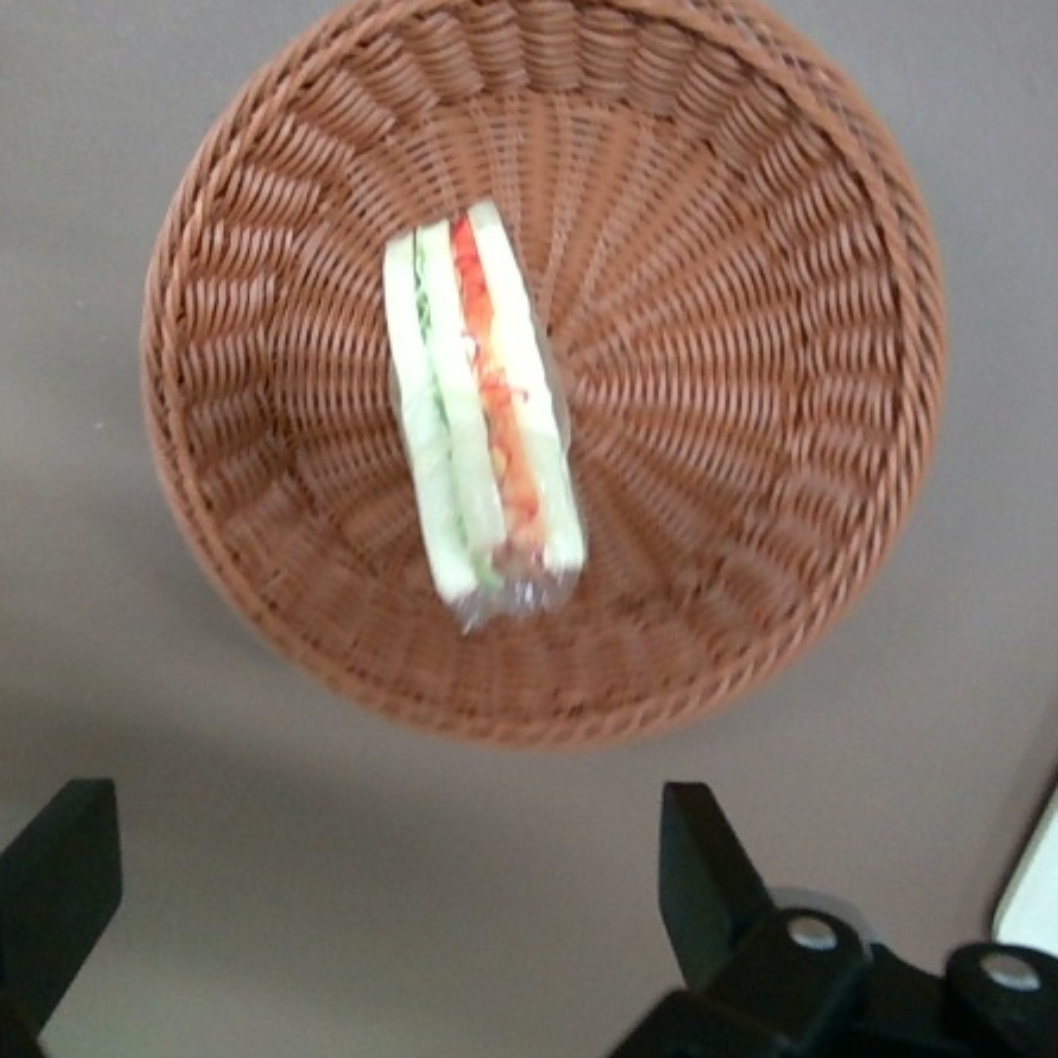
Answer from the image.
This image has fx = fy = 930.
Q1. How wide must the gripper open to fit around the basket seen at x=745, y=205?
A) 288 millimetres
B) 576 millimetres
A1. A) 288 millimetres

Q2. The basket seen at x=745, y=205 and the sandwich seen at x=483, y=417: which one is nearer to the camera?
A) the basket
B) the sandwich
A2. B) the sandwich

